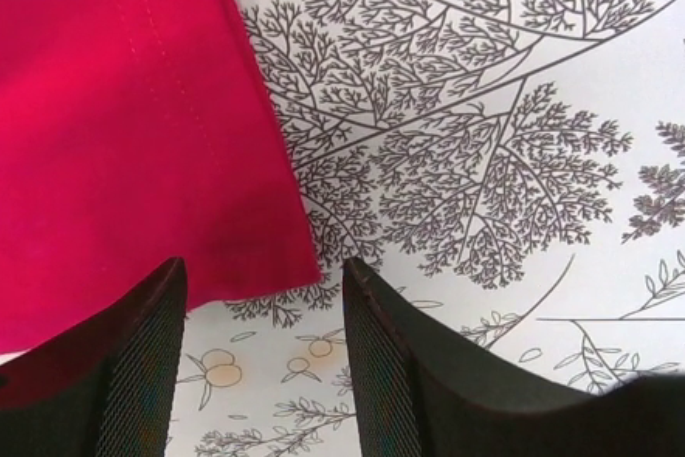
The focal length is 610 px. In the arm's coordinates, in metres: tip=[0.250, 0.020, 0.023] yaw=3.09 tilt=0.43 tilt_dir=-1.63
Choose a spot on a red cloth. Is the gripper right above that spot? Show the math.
Red cloth: at (22, 110)
Spot straight below the gripper: (263, 247)
Error right in the image ≈ -0.056 m
Error up in the image ≈ 0.039 m
Image right, in the arm's axes = (cos(yaw), sin(yaw)) = (cos(3.09), sin(3.09)) = (-0.999, 0.052)
Image up, in the arm's axes = (-sin(yaw), cos(yaw)) = (-0.052, -0.999)
Move = error right · image right + error up · image up = -0.056 · (-0.999, 0.052) + 0.039 · (-0.052, -0.999) = (0.054, -0.042) m
Goal = tip + move = (0.250, 0.020) + (0.054, -0.042) = (0.304, -0.022) m
Distance to move = √(0.054² + (-0.042)²) = 0.068 m
Lined up (within 0.02 m)? 0.068 ≥ 0.02, so no
